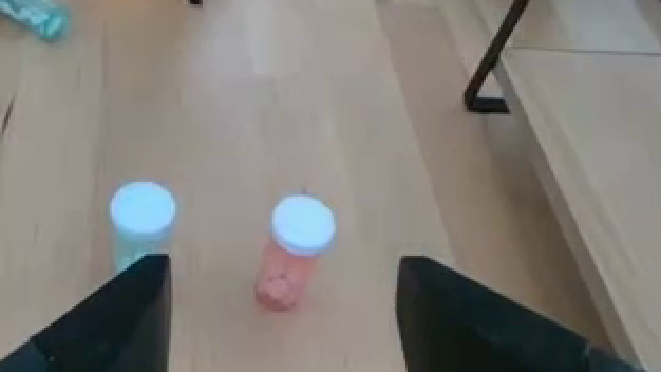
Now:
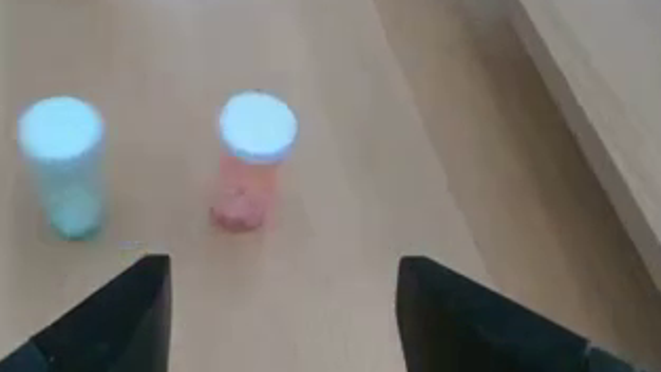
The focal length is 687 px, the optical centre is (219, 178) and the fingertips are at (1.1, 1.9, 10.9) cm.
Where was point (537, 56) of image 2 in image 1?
[545, 180]
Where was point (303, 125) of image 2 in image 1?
[341, 227]
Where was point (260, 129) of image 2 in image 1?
[305, 226]
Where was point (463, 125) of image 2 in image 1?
[480, 241]
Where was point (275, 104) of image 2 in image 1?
[319, 206]
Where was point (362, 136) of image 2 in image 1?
[391, 241]
